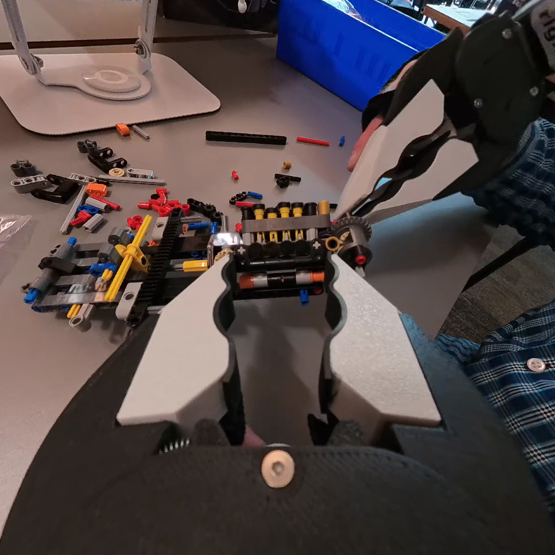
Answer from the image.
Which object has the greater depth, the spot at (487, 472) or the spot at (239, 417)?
spot at (239, 417)
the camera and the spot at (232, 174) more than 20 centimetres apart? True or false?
True.
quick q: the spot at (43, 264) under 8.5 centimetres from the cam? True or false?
False.
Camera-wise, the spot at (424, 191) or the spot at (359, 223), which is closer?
spot at (359, 223)
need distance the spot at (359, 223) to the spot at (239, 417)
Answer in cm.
13.8
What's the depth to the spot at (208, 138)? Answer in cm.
32.2
